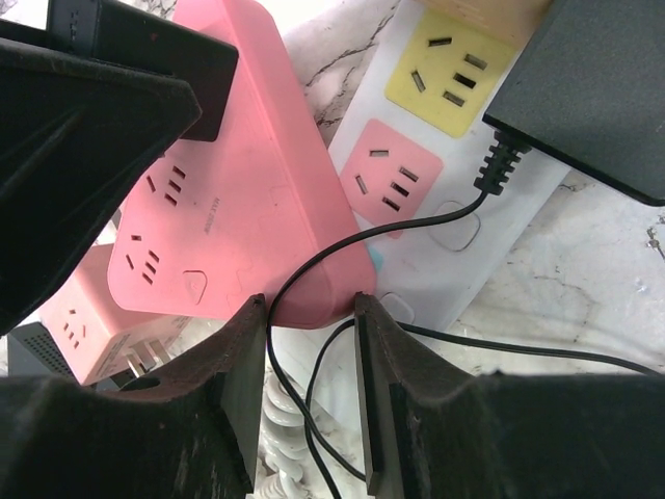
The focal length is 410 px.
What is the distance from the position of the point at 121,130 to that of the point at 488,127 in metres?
0.108

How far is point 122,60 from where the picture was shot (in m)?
0.108

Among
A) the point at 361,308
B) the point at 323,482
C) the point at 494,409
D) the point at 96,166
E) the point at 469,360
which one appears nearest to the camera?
the point at 494,409

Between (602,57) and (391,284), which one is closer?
(602,57)

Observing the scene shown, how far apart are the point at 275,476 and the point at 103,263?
16.3 centimetres

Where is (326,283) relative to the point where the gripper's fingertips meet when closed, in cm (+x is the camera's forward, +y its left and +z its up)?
(-1.2, -0.3, 0.9)

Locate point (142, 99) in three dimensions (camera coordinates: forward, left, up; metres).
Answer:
(0.107, 0.051, 0.041)

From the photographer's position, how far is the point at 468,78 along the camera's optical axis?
12.9 centimetres

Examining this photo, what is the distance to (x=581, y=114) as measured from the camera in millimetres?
83

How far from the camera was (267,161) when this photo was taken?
0.462ft

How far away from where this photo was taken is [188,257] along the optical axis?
0.168 metres

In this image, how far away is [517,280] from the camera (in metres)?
0.161

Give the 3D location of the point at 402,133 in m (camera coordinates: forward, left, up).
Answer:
(0.143, -0.024, 0.042)

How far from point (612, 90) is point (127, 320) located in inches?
8.94

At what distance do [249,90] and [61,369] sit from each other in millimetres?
311

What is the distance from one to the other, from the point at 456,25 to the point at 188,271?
0.440ft

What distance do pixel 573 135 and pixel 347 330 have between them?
0.116 metres

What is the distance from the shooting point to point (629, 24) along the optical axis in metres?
0.077

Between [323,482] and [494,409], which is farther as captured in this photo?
[323,482]

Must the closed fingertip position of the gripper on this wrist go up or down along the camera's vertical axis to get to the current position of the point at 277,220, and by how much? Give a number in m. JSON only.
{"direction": "up", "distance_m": 0.030}

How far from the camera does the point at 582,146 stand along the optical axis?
0.083 meters

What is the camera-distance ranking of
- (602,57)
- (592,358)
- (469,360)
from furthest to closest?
(469,360)
(592,358)
(602,57)

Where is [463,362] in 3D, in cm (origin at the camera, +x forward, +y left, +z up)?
(17.8, -5.6, -4.8)

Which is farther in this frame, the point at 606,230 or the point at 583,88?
the point at 606,230

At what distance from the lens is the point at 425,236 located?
14.6 centimetres

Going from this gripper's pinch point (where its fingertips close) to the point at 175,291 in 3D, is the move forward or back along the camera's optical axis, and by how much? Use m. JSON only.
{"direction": "forward", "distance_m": 0.027}

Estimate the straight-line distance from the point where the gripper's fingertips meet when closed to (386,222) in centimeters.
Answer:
3.9
